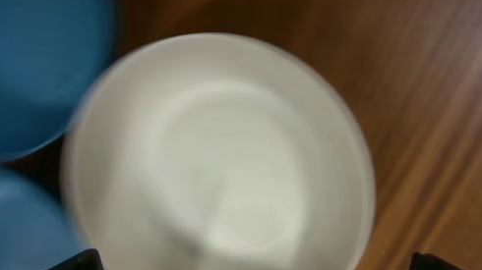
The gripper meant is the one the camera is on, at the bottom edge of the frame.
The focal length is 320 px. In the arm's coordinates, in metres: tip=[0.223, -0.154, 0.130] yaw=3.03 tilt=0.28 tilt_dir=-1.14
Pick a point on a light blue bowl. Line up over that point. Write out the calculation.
Light blue bowl: pixel (33, 18)
Going straight down, the gripper lands at: (293, 160)
Offset right in the picture ≈ -0.208 m
Offset up in the picture ≈ 0.106 m
Picture right, in the arm's axes = (cos(yaw), sin(yaw)) = (cos(3.03), sin(3.03)) = (-0.994, 0.111)
Picture up, in the arm's axes = (-sin(yaw), cos(yaw)) = (-0.111, -0.994)
Move = offset right × picture right + offset up × picture up = -0.208 × (-0.994, 0.111) + 0.106 × (-0.111, -0.994) = (0.195, -0.128) m
New position = tip + move = (0.223, -0.154) + (0.195, -0.128) = (0.418, -0.282) m
Length of the move = √(0.195² + (-0.128)²) = 0.233 m
Lined up before the move (within 0.02 m)? 0.233 ≥ 0.02, so no
